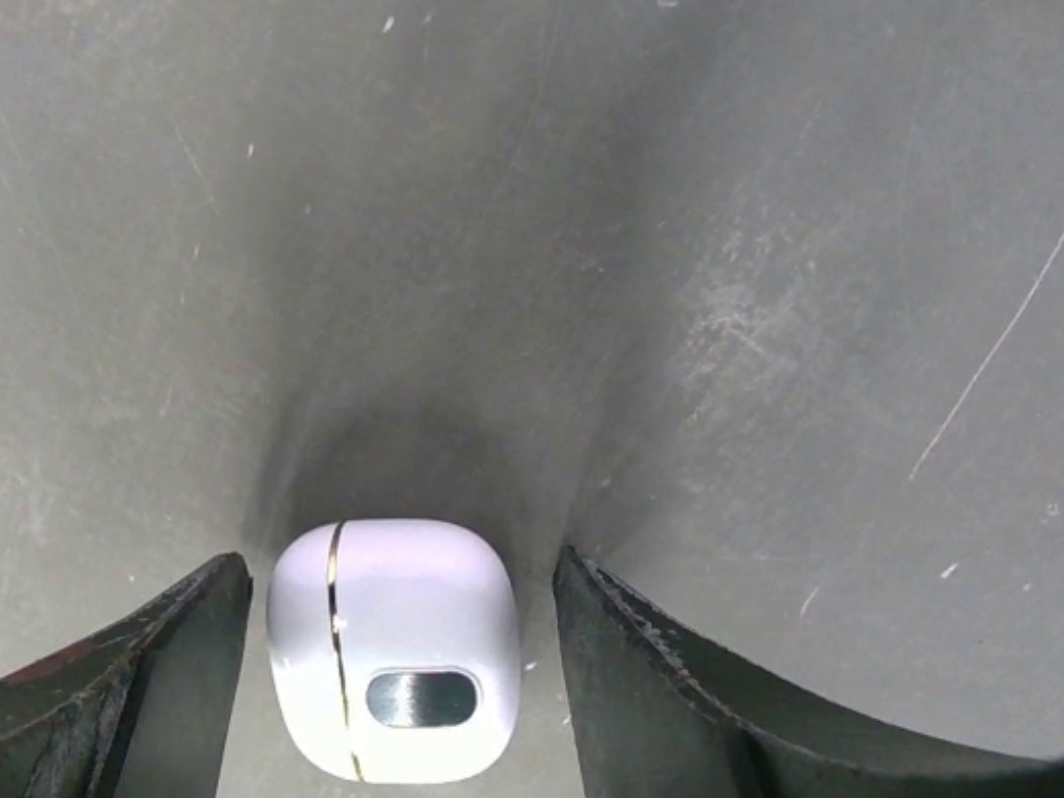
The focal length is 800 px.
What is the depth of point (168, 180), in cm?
12.6
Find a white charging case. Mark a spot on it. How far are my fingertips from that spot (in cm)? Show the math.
Where the fingertips would meet: pixel (402, 568), depth ≈ 14.9 cm
White charging case: pixel (393, 615), depth ≈ 13.2 cm
Ahead = object depth - fingertip depth = 13.2 - 14.9 = -1.7 cm
Right of the fingertips ≈ -0.1 cm
Down from the fingertips ≈ 0.5 cm
Distance = sqrt(ahead^2 + right^2 + down^2) = sqrt((-1.7)^2 + (-0.1)^2 + 0.5^2) = 1.8 cm
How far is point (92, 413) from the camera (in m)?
0.146
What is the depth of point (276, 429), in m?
0.144
